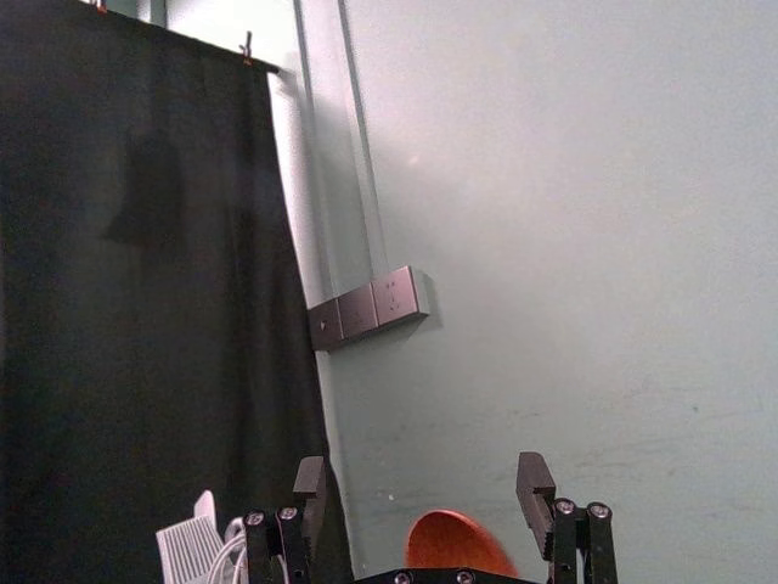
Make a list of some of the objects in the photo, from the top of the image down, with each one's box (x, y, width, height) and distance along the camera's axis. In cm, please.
- black curtain: [0, 0, 327, 584], 81.9 cm
- wall power socket: [309, 265, 120, 85], 82.3 cm

